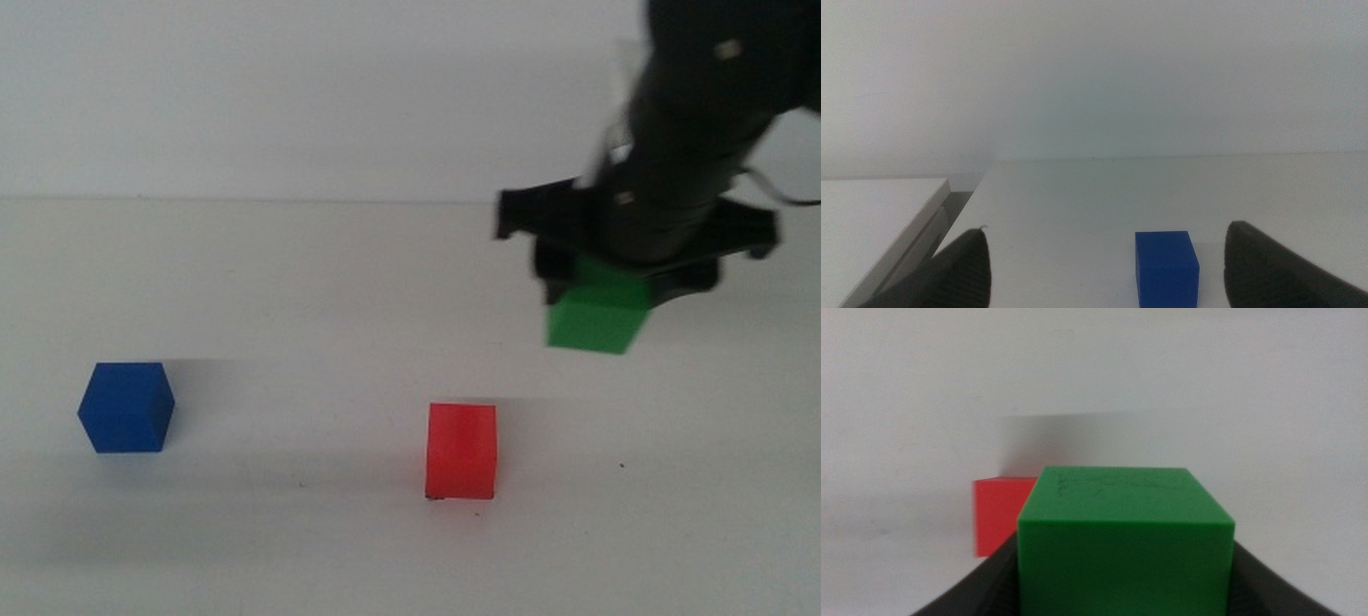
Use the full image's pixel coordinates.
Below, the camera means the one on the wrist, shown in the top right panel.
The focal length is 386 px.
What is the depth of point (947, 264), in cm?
9.4
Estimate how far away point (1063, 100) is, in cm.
60.9
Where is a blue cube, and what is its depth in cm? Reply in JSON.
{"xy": [1166, 267], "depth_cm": 31.6}
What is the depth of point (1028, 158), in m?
0.653
